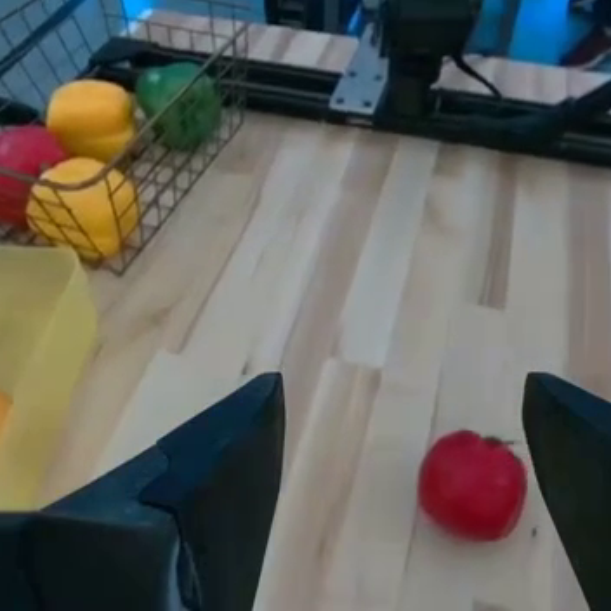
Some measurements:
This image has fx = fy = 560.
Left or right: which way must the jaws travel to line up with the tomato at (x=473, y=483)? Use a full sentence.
To center on the tomato at (x=473, y=483), the arm must translate right.

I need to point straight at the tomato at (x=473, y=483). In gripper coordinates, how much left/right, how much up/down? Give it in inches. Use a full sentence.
Move the gripper 2.3 in to the right and 5.8 in down.

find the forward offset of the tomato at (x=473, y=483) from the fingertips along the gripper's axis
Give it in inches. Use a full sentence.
The approach-axis offset between the TCP and the tomato at (x=473, y=483) is 6.6 in.

